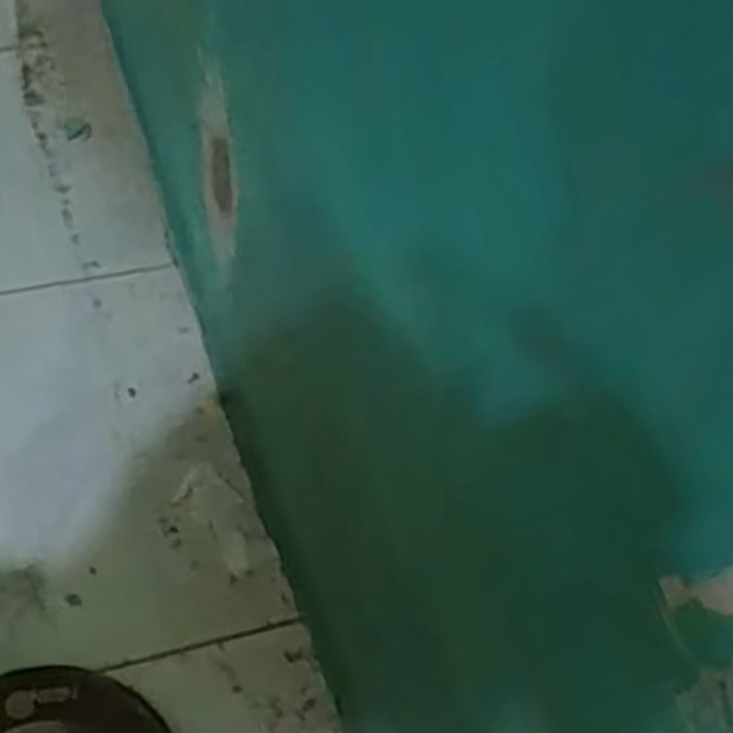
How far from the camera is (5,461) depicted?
648 mm

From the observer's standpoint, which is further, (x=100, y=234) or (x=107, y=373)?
(x=100, y=234)

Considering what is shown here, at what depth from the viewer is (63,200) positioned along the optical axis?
0.80 m

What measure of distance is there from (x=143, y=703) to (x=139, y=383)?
231 millimetres

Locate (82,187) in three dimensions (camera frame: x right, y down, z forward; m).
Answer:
(-0.231, -0.146, 0.818)

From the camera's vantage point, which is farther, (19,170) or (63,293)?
(19,170)

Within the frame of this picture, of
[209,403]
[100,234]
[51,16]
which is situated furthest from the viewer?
[51,16]

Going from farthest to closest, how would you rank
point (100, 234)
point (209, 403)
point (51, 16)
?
point (51, 16) → point (100, 234) → point (209, 403)

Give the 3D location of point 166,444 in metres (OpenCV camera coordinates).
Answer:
(-0.133, 0.051, 0.672)

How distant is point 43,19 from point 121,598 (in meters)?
0.59

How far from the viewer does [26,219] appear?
782 millimetres

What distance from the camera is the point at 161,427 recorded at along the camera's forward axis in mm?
684

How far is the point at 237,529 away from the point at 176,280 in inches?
8.31

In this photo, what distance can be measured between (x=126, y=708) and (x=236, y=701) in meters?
0.06

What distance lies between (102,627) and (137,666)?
3.1 centimetres

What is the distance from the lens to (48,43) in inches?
36.30

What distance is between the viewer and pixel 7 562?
0.60m

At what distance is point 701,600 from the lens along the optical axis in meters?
0.27

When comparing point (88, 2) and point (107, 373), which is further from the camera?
point (88, 2)

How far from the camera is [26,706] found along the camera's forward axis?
536mm

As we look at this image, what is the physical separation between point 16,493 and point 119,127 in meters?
0.37

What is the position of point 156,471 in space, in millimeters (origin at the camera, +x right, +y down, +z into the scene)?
(-136, 68, 656)

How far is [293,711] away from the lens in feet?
1.88
